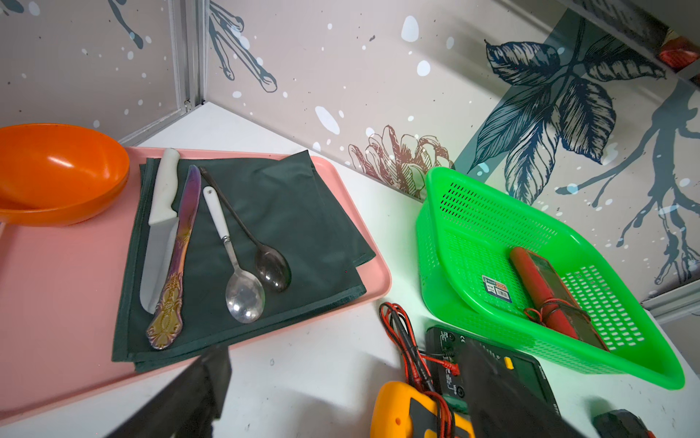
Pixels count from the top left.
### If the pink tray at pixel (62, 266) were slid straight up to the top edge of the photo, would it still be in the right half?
no

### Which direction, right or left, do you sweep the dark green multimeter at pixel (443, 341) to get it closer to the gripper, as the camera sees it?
left

